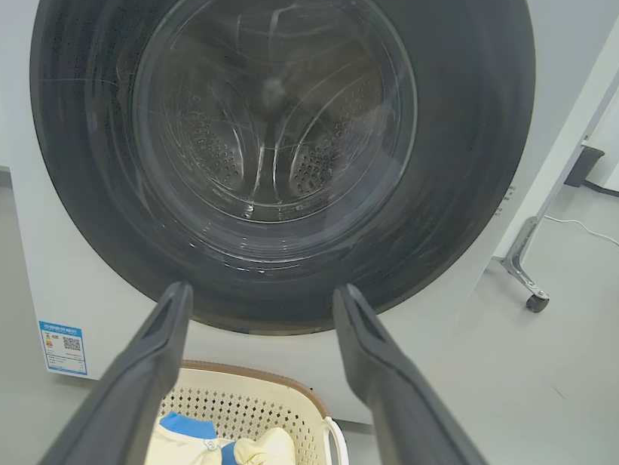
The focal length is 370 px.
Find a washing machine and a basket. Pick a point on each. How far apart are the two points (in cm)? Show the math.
Washing machine: pixel (269, 122), depth ≈ 44.2 cm
Basket: pixel (249, 400), depth ≈ 56.5 cm
Difference in the image plane ≈ 38.2 cm
Depth difference = 56.5 − 44.2 = 12.3 cm
Straight-line distance = √(difference in the image plane² + depth difference²) = √(38.2² + 12.3²) = 40.1 cm
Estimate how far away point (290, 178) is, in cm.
47.9
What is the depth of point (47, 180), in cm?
43.9
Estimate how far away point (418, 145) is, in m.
0.391
